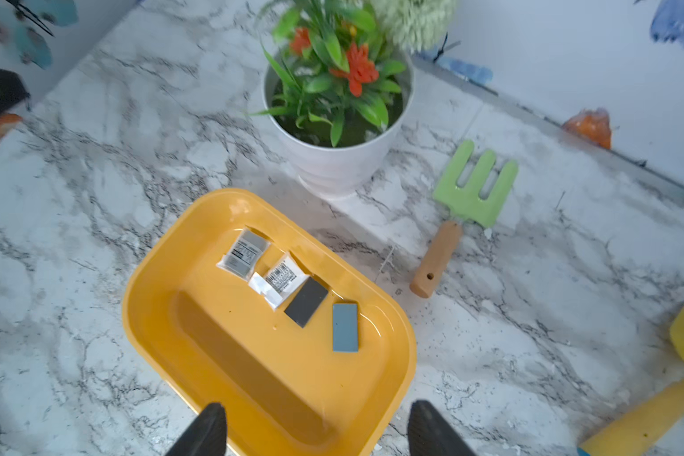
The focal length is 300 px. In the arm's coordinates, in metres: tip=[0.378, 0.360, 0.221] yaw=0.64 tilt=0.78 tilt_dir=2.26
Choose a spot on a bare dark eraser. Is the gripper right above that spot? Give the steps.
Bare dark eraser: at (308, 299)
Going straight down, the gripper lands at: (322, 377)
Offset right in the image ≈ -0.013 m
Offset up in the image ≈ 0.071 m
Image right, in the arm's axes = (cos(yaw), sin(yaw)) = (cos(0.64), sin(0.64)) = (0.802, 0.597)
Image up, in the arm's axes = (-sin(yaw), cos(yaw)) = (-0.597, 0.802)
Move = offset right * image right + offset up * image up = -0.013 * (0.802, 0.597) + 0.071 * (-0.597, 0.802) = (-0.053, 0.049) m
Target = tip + move = (0.378, 0.360) + (-0.053, 0.049) = (0.325, 0.409) m
Length of the move = sqrt((-0.053)^2 + 0.049^2) = 0.072 m
Lined up (within 0.02 m)? 0.072 >= 0.02, so no
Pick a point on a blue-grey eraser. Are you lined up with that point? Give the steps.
Blue-grey eraser: at (344, 310)
Going straight down, the gripper lands at: (322, 377)
Offset right in the image ≈ 0.022 m
Offset up in the image ≈ 0.060 m
Image right, in the arm's axes = (cos(yaw), sin(yaw)) = (cos(0.64), sin(0.64)) = (0.802, 0.597)
Image up, in the arm's axes = (-sin(yaw), cos(yaw)) = (-0.597, 0.802)
Move = offset right * image right + offset up * image up = 0.022 * (0.802, 0.597) + 0.060 * (-0.597, 0.802) = (-0.018, 0.061) m
Target = tip + move = (0.378, 0.360) + (-0.018, 0.061) = (0.360, 0.421) m
Length of the move = sqrt((-0.018)^2 + 0.061^2) = 0.064 m
Lined up (within 0.02 m)? 0.064 >= 0.02, so no
